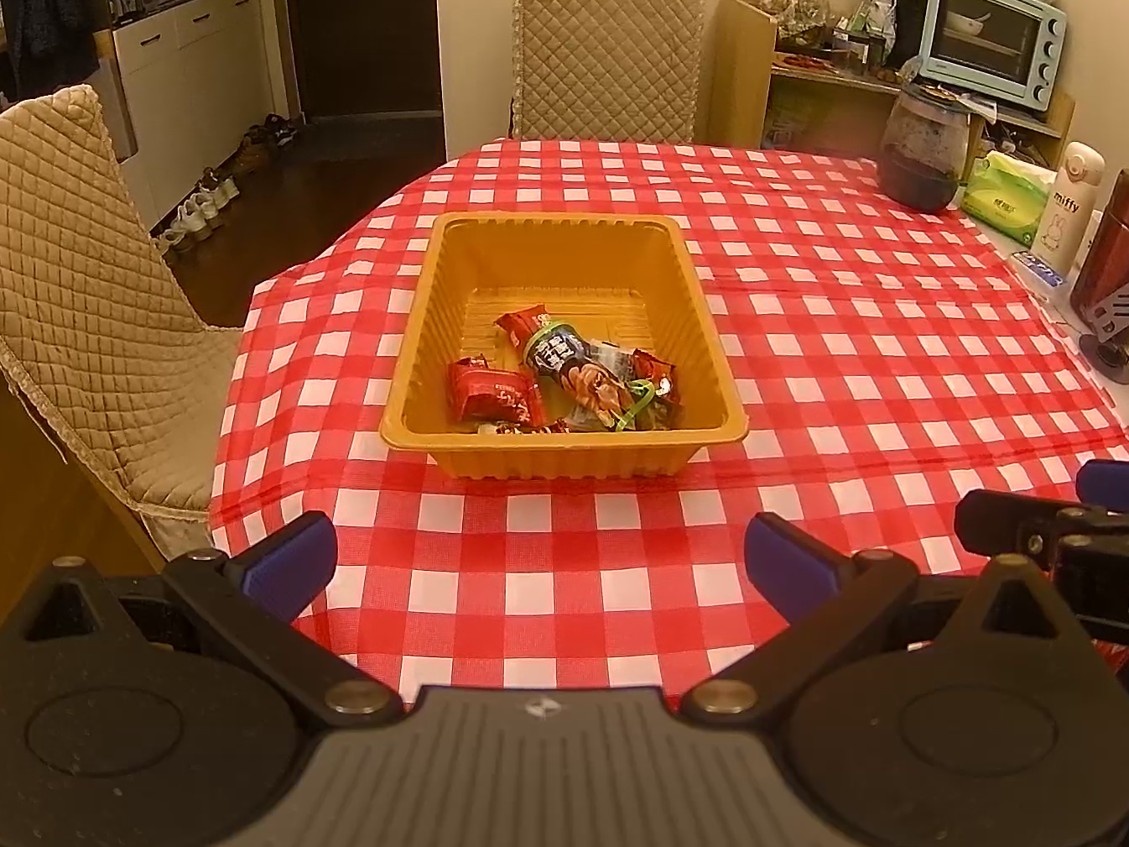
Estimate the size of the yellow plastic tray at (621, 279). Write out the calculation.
Real span ≈ 21.1 cm
Opposite edges: (402, 345), (720, 345)
Span in the image = 720 - 402 = 318 px
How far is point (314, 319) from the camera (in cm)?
53.6
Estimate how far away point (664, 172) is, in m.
0.78
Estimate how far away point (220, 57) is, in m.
2.33
